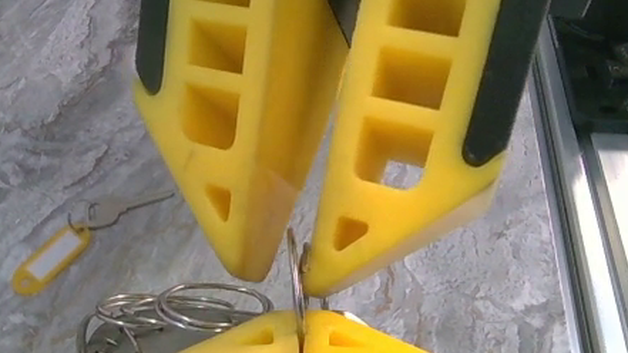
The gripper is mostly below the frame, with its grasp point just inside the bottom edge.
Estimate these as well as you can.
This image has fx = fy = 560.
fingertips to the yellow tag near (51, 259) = 10 inches
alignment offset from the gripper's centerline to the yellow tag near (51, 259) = left by 5 inches, down by 5 inches
